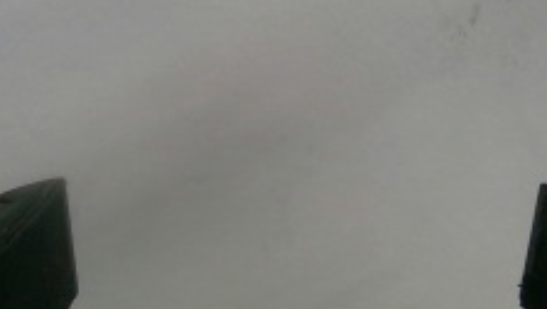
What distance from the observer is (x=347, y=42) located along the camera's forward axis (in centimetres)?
17.8

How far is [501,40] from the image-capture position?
187 mm

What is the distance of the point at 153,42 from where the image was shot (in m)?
0.167

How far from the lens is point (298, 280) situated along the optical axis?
0.186 meters

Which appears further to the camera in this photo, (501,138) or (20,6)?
(501,138)

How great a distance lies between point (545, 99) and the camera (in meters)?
0.192

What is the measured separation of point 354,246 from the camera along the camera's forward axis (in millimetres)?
188

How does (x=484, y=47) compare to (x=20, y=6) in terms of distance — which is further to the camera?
(x=484, y=47)

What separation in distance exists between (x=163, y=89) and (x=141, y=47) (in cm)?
1.5

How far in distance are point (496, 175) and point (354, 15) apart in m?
0.076

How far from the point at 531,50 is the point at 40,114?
0.165 metres

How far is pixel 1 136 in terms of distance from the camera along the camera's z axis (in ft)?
0.534

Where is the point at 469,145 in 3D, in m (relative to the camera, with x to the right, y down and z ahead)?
(0.068, -0.003, 0.190)

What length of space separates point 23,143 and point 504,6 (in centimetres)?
16.5

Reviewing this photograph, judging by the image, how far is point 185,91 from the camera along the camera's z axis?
171 mm

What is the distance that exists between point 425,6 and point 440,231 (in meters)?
0.078

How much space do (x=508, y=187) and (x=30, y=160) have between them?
16.4 cm

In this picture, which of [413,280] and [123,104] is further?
[413,280]

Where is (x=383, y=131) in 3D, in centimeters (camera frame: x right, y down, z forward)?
(3.7, -0.8, 18.4)

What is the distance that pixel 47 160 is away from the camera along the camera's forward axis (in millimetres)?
166

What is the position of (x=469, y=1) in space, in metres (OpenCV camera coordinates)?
(0.065, -0.051, 0.183)
